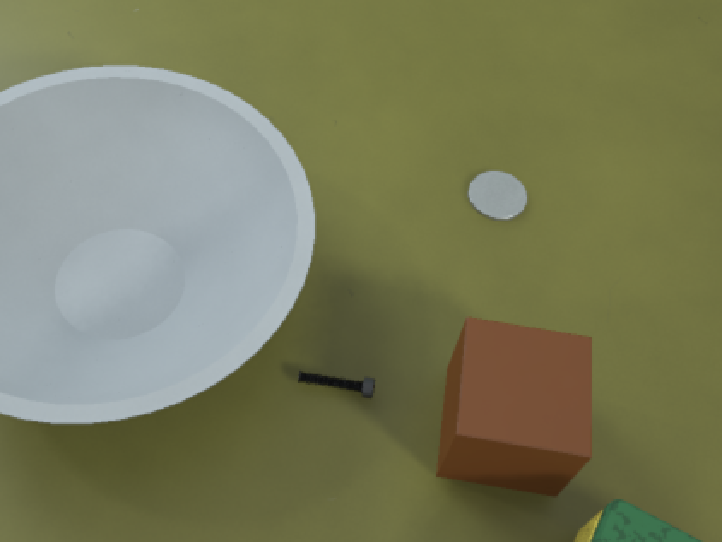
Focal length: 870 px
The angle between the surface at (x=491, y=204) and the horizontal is 1°.
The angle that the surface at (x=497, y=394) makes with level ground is 0°.
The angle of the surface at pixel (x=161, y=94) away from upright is 34°.
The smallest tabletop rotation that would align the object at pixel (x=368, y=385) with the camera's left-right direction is 8°.
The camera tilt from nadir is 32°.
